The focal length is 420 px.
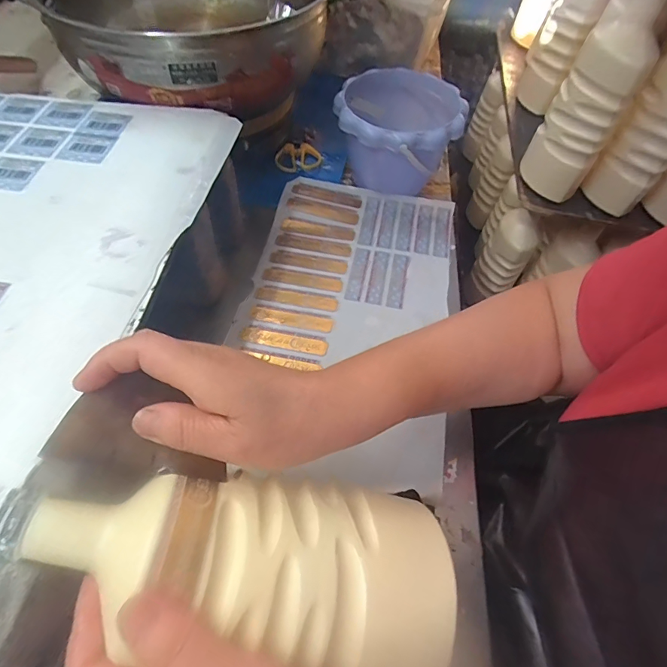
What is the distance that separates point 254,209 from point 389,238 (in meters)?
0.18

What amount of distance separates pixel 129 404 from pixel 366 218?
41.9 cm

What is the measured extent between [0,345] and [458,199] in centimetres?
104.3

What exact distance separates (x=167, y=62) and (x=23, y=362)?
1.016ft

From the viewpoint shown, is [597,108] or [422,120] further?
[422,120]

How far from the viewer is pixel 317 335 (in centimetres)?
45.9

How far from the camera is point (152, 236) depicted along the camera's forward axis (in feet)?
1.16

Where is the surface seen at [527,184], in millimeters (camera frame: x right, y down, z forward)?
(275, -211, 602)

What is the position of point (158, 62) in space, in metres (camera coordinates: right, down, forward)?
(-0.169, -0.262, 0.410)

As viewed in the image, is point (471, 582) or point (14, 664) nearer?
point (14, 664)

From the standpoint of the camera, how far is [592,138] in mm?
506

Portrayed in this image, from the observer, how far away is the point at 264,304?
0.48 metres

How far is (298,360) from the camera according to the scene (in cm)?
44.3

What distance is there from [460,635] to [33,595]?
0.927 ft

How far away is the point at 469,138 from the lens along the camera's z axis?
3.851ft

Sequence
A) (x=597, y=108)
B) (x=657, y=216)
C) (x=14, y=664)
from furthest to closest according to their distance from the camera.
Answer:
(x=657, y=216)
(x=597, y=108)
(x=14, y=664)

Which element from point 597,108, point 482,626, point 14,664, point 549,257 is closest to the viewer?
point 14,664

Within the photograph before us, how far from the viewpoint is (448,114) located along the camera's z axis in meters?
0.57

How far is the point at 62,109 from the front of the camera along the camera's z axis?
1.477 ft

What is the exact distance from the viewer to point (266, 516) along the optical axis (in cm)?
22.5

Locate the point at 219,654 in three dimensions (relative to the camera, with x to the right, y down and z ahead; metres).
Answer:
(-0.049, 0.139, 0.184)

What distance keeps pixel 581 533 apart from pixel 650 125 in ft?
1.54

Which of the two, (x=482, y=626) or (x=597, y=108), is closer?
(x=482, y=626)
